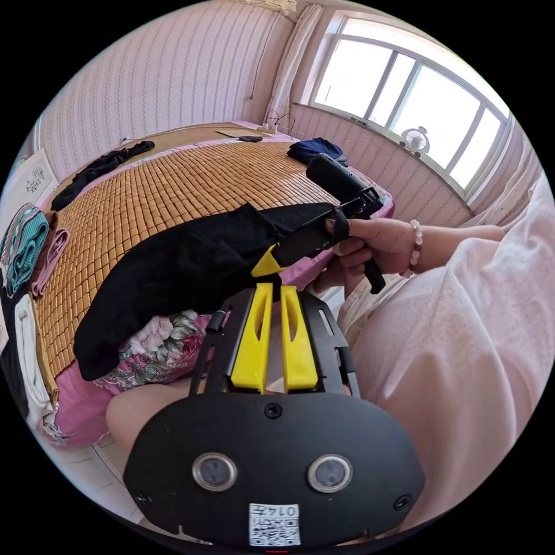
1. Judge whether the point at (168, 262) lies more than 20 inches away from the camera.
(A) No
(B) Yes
(A)
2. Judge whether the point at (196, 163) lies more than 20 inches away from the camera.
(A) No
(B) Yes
(B)
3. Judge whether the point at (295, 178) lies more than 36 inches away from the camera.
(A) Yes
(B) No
(B)
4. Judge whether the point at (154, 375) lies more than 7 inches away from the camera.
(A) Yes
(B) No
(A)
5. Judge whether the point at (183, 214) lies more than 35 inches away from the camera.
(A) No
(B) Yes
(A)
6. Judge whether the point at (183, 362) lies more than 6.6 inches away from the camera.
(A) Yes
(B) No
(A)
